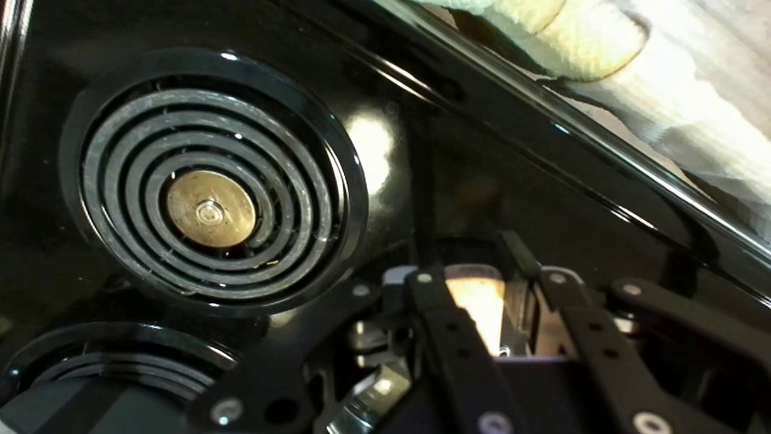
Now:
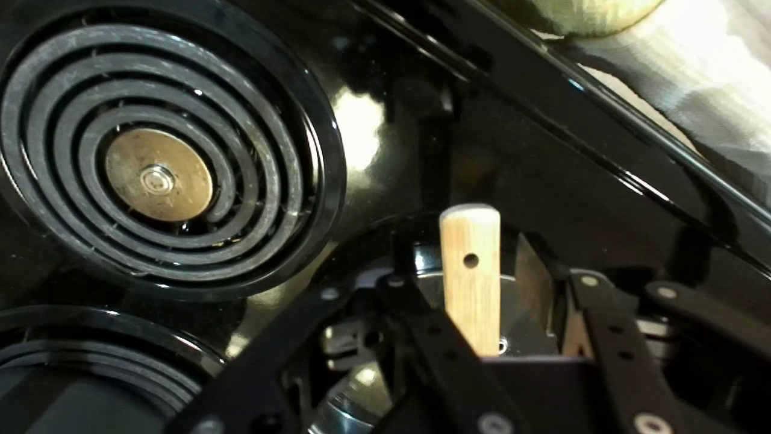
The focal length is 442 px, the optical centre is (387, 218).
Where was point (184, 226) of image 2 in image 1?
[226, 252]
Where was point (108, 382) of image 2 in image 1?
[155, 391]
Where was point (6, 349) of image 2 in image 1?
[67, 361]
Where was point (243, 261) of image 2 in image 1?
[278, 281]
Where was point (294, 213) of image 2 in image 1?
[323, 239]
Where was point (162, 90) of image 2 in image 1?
[219, 139]
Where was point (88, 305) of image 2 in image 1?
[140, 322]
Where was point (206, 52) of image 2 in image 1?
[256, 109]
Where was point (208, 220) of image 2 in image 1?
[249, 246]
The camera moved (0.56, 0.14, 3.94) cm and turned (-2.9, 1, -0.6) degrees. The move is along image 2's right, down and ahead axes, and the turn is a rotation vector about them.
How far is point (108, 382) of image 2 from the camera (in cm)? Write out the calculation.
In image 1: (155, 391)
Lens distortion: small
With the camera's turn undone = (155, 391) rotated by (2.9, -1, 0.6) degrees = (148, 365)
Disparity in x = 148 - 108 = 40 px
Pixels from centre = 148 - 387 = -239 px
Depth = (focal length · move right - pixels from centre · move ahead) / disparity = (442 · 0.56 - (-239) · 3.94) / 40 = (247.52 - (-941.66)) / 40 = 1189.18 / 40 = 29.7 cm
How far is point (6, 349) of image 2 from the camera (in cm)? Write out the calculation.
In image 1: (67, 361)
Lens distortion: small
With the camera's turn undone = (67, 361) rotated by (2.9, -1, 0.6) degrees = (59, 335)
Disparity in x = 59 - 6 = 53 px
Pixels from centre = 59 - 387 = -328 px
Depth = (focal length · move right - pixels from centre · move ahead) / disparity = (442 · 0.56 - (-328) · 3.94) / 53 = (247.52 - (-1292.32)) / 53 = 1539.84 / 53 = 29.1 cm
